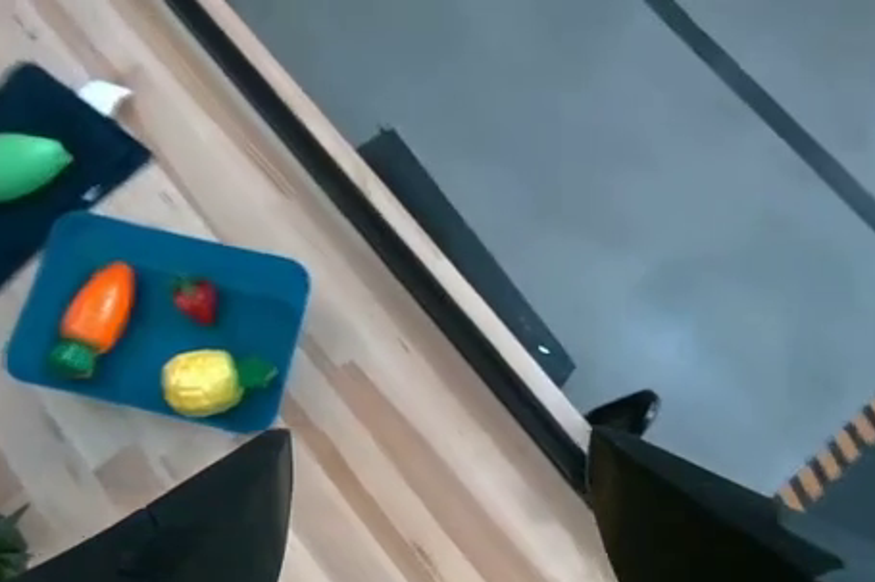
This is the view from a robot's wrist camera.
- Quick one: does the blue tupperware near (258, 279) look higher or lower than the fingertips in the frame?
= higher
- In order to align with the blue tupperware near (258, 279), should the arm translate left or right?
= left
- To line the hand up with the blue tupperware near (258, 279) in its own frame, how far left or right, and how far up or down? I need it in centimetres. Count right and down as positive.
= -11.1, 6.4
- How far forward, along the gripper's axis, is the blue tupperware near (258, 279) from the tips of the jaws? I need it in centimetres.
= 37.1
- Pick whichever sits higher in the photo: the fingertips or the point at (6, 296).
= the point at (6, 296)
